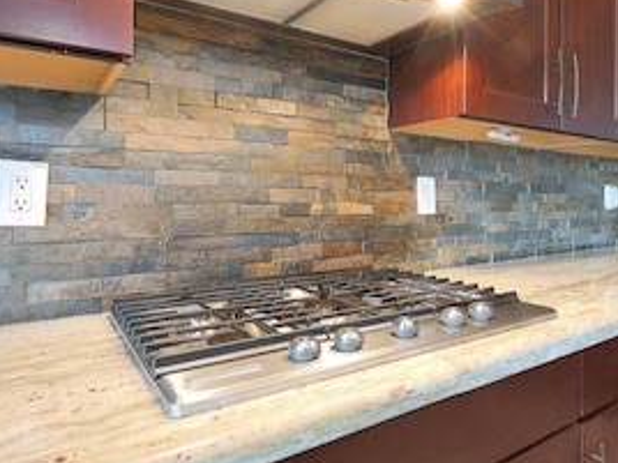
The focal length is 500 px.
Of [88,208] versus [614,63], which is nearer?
[88,208]

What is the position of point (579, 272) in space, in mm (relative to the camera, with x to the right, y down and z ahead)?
(856, 123, 1485)

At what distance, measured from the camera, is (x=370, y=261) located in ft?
4.68

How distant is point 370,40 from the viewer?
1299 millimetres

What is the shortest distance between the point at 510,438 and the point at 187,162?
0.84m

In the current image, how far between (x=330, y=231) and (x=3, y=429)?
0.90 m

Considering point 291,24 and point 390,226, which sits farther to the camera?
point 390,226

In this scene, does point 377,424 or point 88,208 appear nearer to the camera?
point 377,424

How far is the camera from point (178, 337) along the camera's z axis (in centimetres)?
76

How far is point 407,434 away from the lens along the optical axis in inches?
27.2

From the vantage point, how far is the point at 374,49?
1382 millimetres

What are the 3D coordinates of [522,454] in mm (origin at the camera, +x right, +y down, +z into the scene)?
(372, 377, 845)

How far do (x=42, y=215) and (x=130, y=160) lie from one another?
190mm

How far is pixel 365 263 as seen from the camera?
1.42m

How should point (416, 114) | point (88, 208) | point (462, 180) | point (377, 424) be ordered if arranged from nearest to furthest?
point (377, 424), point (88, 208), point (416, 114), point (462, 180)

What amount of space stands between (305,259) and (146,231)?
1.32 ft

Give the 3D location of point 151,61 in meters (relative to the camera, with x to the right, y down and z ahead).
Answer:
(-0.32, -0.37, 1.09)

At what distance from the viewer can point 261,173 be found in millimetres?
1240

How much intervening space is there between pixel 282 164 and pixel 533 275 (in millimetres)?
825

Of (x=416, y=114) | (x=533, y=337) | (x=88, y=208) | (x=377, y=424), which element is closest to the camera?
(x=377, y=424)

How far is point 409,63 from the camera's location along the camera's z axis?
1.33m

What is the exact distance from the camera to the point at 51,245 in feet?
3.35

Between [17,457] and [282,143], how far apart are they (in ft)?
2.94
